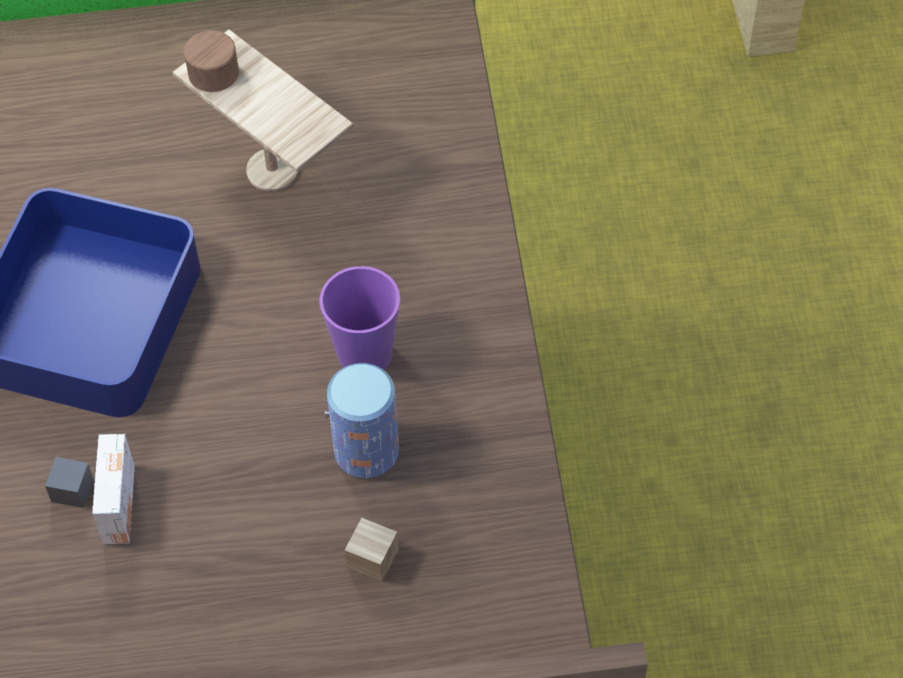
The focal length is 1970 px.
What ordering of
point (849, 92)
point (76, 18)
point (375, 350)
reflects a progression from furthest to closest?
point (849, 92) → point (76, 18) → point (375, 350)

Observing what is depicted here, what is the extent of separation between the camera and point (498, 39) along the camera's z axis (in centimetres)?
335.0

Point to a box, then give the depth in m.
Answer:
[114,489], 1.922 m

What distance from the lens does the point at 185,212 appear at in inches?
85.99

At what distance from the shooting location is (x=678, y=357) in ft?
9.846

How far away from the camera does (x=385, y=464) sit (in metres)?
1.987

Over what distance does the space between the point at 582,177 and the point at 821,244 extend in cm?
39.5

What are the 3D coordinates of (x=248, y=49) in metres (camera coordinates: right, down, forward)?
(-0.220, -0.313, 2.140)

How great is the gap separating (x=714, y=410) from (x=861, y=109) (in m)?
0.642

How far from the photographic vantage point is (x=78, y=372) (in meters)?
2.070

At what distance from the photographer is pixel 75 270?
2.140 m

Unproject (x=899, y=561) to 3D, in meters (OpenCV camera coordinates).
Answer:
(0.639, 0.316, 2.812)

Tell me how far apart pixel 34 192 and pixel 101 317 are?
0.155 m

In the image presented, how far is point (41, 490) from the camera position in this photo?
1.997m

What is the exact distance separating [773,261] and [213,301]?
124.0 cm

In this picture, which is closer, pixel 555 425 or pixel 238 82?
pixel 238 82

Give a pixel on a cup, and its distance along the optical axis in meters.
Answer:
(361, 310), 2.064 meters

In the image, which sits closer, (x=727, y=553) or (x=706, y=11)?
(x=727, y=553)

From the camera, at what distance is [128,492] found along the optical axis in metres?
1.965
